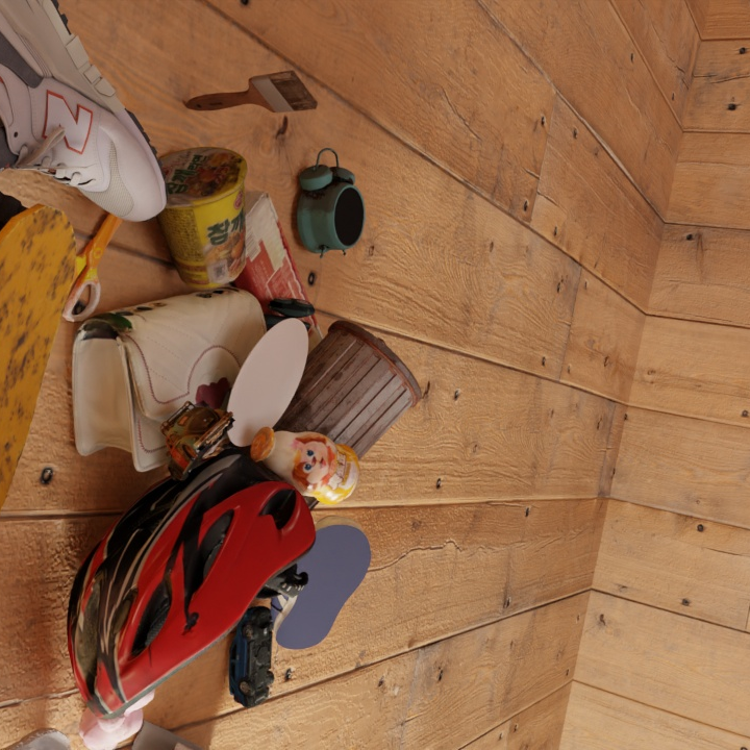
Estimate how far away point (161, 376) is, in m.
0.852
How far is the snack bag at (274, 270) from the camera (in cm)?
105.9
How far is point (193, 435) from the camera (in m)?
0.796
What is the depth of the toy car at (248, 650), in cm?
114.3
